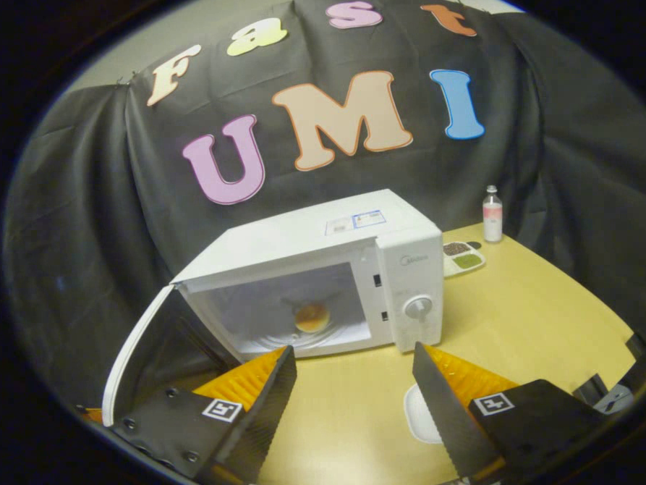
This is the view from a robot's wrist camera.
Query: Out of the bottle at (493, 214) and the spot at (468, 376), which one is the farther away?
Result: The bottle at (493, 214)
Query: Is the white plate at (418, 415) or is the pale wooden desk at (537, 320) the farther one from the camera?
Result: The pale wooden desk
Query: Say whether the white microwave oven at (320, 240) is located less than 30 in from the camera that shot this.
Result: Yes
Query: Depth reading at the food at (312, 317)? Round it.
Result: 18 in
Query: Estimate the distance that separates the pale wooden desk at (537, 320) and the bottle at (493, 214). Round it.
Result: 15 in
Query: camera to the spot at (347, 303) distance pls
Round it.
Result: 19 in
